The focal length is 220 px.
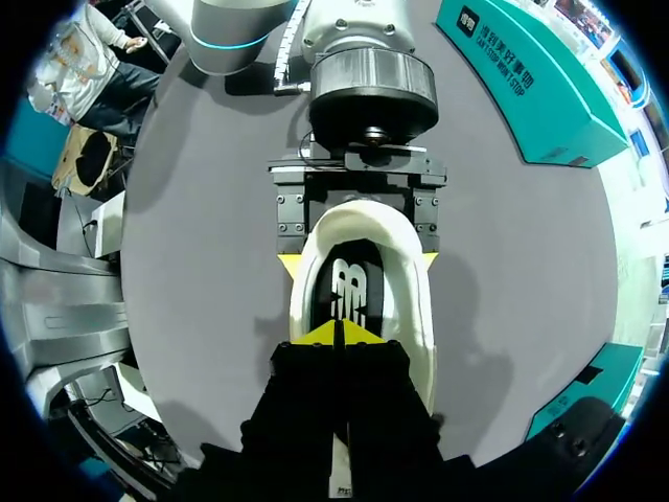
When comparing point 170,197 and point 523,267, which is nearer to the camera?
point 523,267

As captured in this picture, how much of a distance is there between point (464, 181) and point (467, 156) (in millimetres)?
37

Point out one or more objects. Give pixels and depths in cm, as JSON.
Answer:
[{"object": "black insole", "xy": [352, 283], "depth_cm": 16.5}]

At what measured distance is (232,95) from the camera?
0.245 metres

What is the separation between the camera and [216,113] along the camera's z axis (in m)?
0.242

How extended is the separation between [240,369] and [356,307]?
152 mm

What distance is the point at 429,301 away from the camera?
0.117 meters

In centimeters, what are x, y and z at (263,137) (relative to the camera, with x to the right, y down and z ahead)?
(-8.8, -12.2, 23.1)

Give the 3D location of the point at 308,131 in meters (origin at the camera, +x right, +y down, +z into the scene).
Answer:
(-0.034, -0.124, 0.229)

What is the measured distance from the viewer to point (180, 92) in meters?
0.259

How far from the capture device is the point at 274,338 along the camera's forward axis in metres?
0.199

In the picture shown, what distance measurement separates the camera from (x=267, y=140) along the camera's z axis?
230 mm

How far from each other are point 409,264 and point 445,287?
0.114 metres

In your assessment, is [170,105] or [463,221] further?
[170,105]

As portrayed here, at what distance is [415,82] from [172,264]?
290 mm

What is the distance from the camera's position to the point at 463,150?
0.723 ft

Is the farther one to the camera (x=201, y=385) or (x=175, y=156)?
(x=175, y=156)

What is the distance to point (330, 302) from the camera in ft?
0.519
